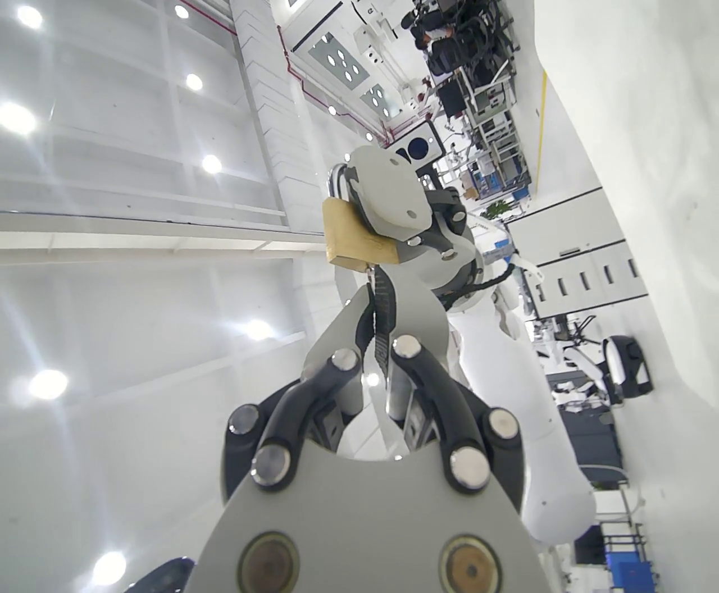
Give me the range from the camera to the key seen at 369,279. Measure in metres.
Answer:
It's roughly 0.141 metres from the lens.
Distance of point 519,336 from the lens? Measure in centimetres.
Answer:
Estimated at 35.1 centimetres.
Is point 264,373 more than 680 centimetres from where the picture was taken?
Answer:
No.
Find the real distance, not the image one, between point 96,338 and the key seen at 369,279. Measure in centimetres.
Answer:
About 278.5 centimetres, straight-line.
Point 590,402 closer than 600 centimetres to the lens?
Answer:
Yes.
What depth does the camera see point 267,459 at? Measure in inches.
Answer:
2.6 inches from the camera.
